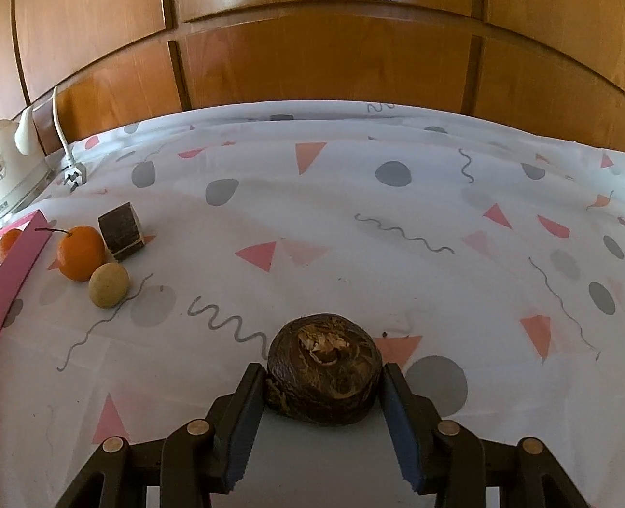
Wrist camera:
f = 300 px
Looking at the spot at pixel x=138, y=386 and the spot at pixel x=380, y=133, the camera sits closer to the spot at pixel x=138, y=386.
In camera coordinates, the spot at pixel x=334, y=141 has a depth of 23.2 cm.
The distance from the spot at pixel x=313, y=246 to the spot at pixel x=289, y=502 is 13.7 cm.
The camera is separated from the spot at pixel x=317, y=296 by 15.2 cm.
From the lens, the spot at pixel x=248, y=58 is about 31.9 cm away.
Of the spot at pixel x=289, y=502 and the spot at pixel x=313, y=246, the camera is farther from the spot at pixel x=313, y=246.
